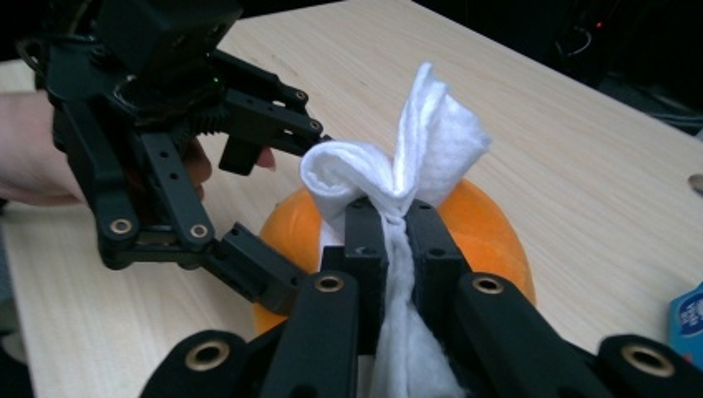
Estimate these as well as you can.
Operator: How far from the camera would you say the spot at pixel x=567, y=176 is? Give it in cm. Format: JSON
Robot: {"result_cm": 33.8}
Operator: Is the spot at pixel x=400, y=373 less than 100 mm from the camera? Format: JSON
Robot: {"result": true}
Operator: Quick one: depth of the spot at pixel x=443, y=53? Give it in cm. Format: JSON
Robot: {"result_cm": 49.5}
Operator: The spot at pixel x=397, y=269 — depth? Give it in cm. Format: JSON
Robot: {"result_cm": 8.4}
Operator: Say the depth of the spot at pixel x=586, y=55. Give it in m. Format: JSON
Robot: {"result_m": 1.519}
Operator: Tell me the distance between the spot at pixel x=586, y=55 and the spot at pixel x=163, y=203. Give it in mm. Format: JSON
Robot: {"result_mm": 1858}
